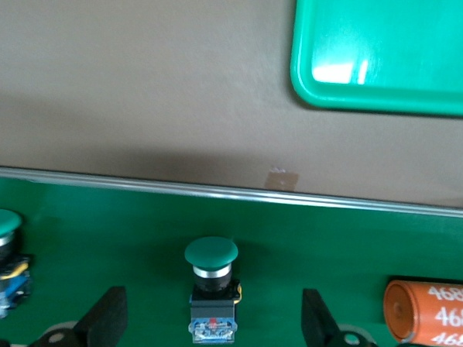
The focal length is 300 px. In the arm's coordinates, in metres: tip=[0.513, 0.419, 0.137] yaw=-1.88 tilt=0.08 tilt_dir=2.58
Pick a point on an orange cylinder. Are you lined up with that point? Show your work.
Orange cylinder: pixel (434, 314)
Spot straight below the gripper: (222, 252)
Offset right in the picture ≈ 0.149 m
Offset up in the picture ≈ -0.040 m
Picture right, in the arm's axes = (cos(yaw), sin(yaw)) = (cos(-1.88), sin(-1.88)) = (-0.304, -0.953)
Picture up, in the arm's axes = (-sin(yaw), cos(yaw)) = (0.953, -0.304)
Move = offset right * picture right + offset up * picture up = 0.149 * (-0.304, -0.953) + (-0.040) * (0.953, -0.304) = (-0.083, -0.130) m
Goal = tip + move = (0.513, 0.419) + (-0.083, -0.130) = (0.430, 0.289) m
Distance to move = sqrt((-0.083)^2 + (-0.130)^2) = 0.154 m
Lined up (within 0.02 m)? 0.154 >= 0.02, so no
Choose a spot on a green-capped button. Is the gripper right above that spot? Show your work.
Green-capped button: pixel (211, 253)
Spot straight below the gripper: (222, 252)
Offset right in the picture ≈ -0.008 m
Offset up in the picture ≈ -0.002 m
Picture right, in the arm's axes = (cos(yaw), sin(yaw)) = (cos(-1.88), sin(-1.88)) = (-0.304, -0.953)
Picture up, in the arm's axes = (-sin(yaw), cos(yaw)) = (0.953, -0.304)
Move = offset right * picture right + offset up * picture up = -0.008 * (-0.304, -0.953) + (-0.002) * (0.953, -0.304) = (0.001, 0.008) m
Goal = tip + move = (0.513, 0.419) + (0.001, 0.008) = (0.514, 0.427) m
Distance to move = sqrt(0.001^2 + 0.008^2) = 0.008 m
Lined up (within 0.02 m)? 0.008 < 0.02, so yes
